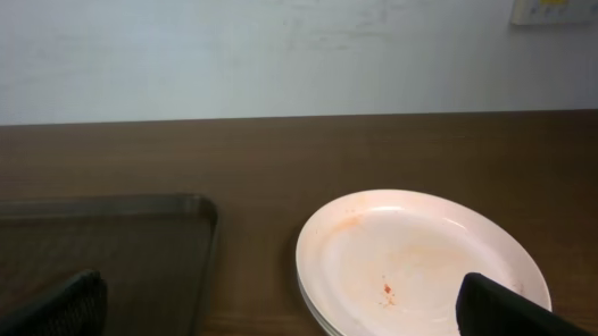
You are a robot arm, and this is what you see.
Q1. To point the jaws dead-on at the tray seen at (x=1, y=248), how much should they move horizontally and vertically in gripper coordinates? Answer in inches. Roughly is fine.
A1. Aligning the claw with the tray seen at (x=1, y=248) in the gripper frame takes 11 in to the left and 7 in down.

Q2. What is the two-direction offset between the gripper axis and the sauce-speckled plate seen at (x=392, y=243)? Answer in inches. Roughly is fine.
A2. You'd move 4 in to the right and 6 in down.

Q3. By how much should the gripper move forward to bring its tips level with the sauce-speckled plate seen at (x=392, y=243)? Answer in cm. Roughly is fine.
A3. Looks like 20 cm.

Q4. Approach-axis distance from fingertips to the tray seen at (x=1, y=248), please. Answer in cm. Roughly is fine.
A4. Approximately 22 cm.

